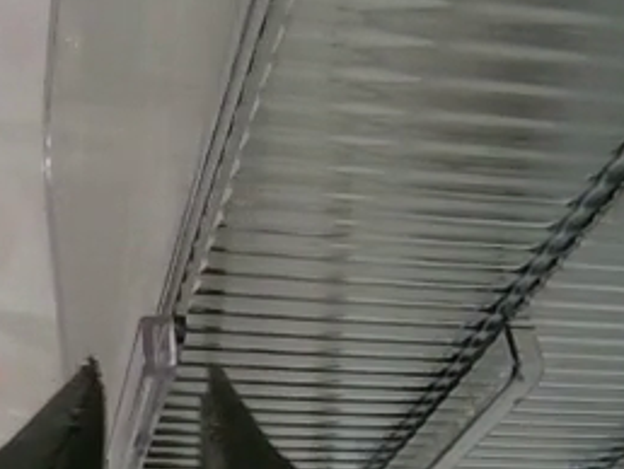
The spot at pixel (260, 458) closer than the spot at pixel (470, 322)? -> Yes
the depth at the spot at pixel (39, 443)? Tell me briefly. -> Roughly 10.4cm from the viewpoint.
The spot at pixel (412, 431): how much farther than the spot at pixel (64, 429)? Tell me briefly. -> Looks like 9.3cm.
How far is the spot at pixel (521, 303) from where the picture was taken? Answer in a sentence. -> That's 17.1cm.
